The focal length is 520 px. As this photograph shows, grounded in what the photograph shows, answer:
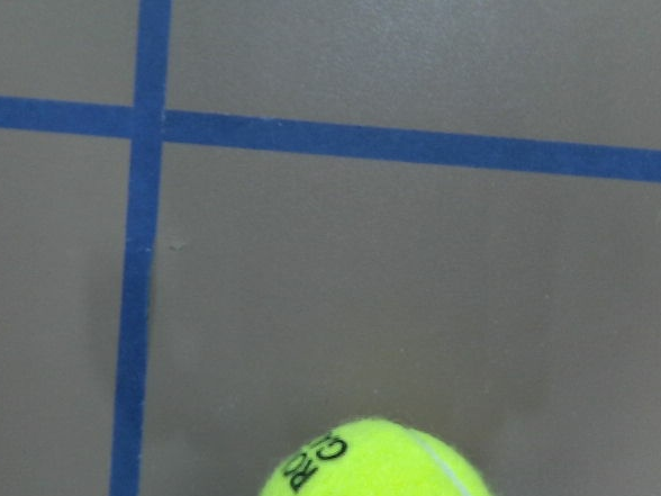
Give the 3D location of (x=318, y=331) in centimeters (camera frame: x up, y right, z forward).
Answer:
(-2.7, -0.4, 17.0)

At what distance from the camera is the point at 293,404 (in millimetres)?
171

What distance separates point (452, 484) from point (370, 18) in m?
0.14

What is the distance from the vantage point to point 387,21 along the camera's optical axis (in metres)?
0.16

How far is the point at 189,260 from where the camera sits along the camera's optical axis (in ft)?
0.55

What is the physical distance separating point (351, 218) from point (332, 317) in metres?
0.03

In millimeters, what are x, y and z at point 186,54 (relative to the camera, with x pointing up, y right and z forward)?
(61, -46, 164)

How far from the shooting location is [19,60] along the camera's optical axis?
165 mm

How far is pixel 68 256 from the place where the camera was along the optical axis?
0.554 feet

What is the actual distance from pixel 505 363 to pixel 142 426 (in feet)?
0.40

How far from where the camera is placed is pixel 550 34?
163 mm

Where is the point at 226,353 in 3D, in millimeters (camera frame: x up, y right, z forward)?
(-35, -34, 171)

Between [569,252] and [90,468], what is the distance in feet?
0.57

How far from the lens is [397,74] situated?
16.4cm

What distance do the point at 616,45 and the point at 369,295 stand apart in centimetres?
11.1

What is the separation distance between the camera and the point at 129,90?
165mm

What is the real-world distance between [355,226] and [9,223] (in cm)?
11.3

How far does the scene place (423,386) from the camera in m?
0.17
